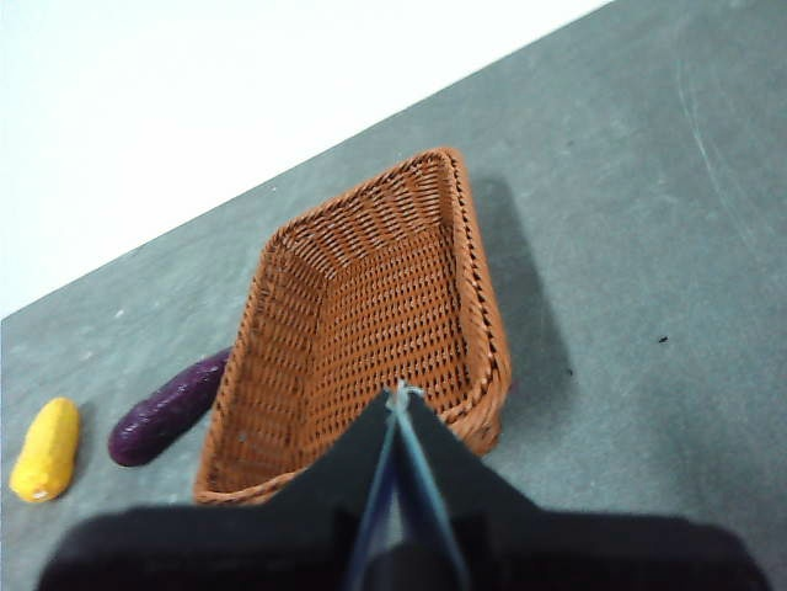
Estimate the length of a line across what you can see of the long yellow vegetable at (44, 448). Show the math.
Physical size ≈ 4.7 cm
Endpoints: (25, 441), (74, 460)
Size in the image = sqrt((74 - 25)^2 + (460 - 441)^2) = 53 px
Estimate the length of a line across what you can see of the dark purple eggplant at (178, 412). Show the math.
Physical size ≈ 4.0 cm
Endpoints: (158, 389), (190, 426)
Size in the image = sqrt((190 - 158)^2 + (426 - 389)^2) = 49 px
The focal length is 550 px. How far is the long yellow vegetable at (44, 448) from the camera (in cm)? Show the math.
Depth = focal length * physical size / size in the image = 550 * 4.7 / 53 = 48.8 cm
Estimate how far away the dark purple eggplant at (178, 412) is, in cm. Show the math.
Depth = focal length * physical size / size in the image = 550 * 4.0 / 49 = 44.9 cm
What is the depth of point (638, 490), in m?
0.26
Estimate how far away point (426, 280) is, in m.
0.43
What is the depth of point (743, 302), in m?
0.30
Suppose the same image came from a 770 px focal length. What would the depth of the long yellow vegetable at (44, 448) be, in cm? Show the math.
Depth = focal length * physical size / size in the image = 770 * 4.7 / 53 = 68.3 cm
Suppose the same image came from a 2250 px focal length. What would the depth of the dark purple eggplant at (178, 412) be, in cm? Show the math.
Depth = focal length * physical size / size in the image = 2250 * 4.0 / 49 = 183.7 cm
